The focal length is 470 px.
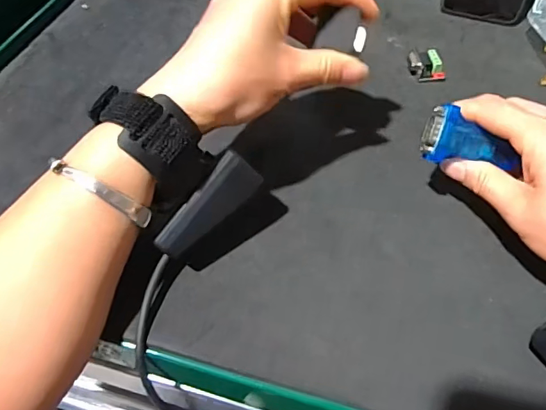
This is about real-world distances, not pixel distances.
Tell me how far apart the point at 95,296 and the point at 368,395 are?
0.493 ft

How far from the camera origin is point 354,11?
0.925 ft

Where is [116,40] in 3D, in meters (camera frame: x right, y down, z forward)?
(-0.137, -0.145, 0.415)

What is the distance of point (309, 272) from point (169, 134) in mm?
123

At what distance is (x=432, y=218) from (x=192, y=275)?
166 millimetres

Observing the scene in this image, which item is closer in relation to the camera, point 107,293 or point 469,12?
point 107,293

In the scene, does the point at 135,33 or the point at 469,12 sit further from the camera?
the point at 469,12

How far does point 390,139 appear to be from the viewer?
37.1 cm

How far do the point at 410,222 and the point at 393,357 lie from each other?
9.9 centimetres

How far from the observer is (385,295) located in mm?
283

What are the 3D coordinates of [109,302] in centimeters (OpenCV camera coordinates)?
(-8.8, 5.2, 25.3)

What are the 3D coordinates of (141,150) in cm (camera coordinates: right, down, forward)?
(-6.3, -2.6, 22.6)

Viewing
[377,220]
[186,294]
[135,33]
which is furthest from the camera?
[135,33]

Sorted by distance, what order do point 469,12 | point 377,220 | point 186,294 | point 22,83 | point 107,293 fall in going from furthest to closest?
point 469,12 → point 22,83 → point 377,220 → point 186,294 → point 107,293

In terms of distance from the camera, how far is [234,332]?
0.266 m

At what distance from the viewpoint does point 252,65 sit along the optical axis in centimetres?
24.5

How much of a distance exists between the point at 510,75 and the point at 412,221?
0.680ft

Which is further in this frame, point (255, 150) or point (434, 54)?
point (434, 54)

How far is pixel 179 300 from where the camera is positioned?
27.4 cm

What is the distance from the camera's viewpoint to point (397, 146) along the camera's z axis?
14.43 inches

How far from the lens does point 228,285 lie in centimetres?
28.4

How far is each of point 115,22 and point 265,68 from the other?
0.250 meters

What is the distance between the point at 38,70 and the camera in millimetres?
390
